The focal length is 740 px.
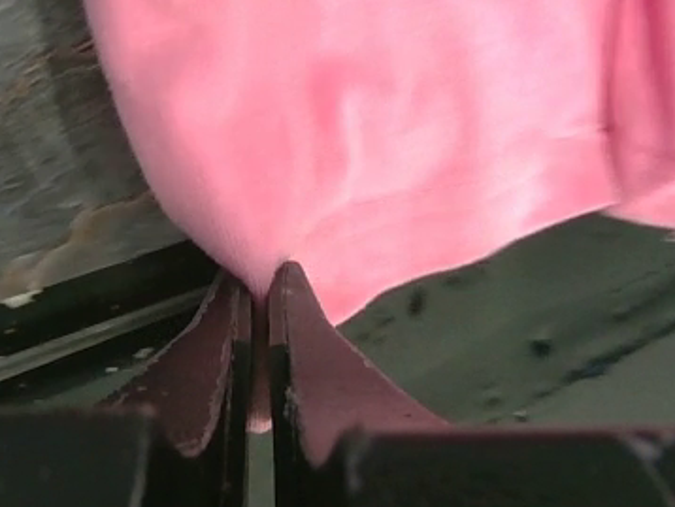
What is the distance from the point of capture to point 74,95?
13.7 cm

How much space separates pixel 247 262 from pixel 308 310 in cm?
3.1

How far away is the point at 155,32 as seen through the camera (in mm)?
130

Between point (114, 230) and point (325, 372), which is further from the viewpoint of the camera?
point (114, 230)

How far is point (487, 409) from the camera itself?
8.84 inches

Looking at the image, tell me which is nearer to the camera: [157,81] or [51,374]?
[157,81]

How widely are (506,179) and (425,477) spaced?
15.7 centimetres

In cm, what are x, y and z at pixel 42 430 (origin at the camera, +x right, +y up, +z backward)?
(-1.4, -0.8, -3.3)

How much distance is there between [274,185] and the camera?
14.9 centimetres

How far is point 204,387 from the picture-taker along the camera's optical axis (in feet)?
0.283

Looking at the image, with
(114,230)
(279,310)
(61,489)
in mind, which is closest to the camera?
(61,489)

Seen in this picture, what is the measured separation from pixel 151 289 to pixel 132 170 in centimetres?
2.7

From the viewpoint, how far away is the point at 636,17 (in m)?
0.185

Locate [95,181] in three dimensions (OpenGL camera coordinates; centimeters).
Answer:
(-4.9, 1.4, -14.5)

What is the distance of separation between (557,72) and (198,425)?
141 millimetres

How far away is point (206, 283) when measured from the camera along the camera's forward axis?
16.6 centimetres

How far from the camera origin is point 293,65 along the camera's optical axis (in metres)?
0.150

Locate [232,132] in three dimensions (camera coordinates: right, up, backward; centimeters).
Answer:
(-2.0, 2.3, -14.1)

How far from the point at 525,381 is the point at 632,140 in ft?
0.257

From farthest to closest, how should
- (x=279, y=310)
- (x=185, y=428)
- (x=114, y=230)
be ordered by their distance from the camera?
(x=114, y=230) → (x=279, y=310) → (x=185, y=428)

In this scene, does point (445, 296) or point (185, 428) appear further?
point (445, 296)

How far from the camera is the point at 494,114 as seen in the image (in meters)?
0.177

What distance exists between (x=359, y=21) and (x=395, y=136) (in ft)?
0.089
